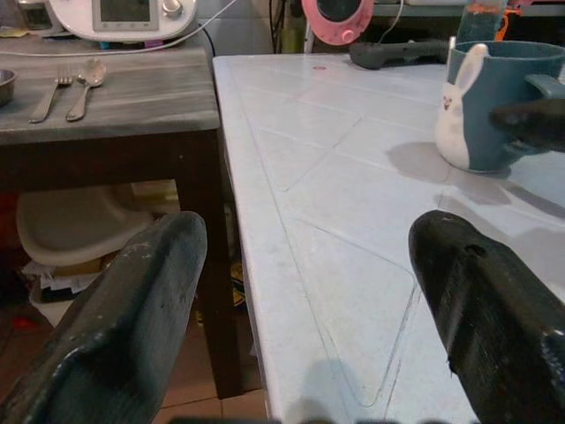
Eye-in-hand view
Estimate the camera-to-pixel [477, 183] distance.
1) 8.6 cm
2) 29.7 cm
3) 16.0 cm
2
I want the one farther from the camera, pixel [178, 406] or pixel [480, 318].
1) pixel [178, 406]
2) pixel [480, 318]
1
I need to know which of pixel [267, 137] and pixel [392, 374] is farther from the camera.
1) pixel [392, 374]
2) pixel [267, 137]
2
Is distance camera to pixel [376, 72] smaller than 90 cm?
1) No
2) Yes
2
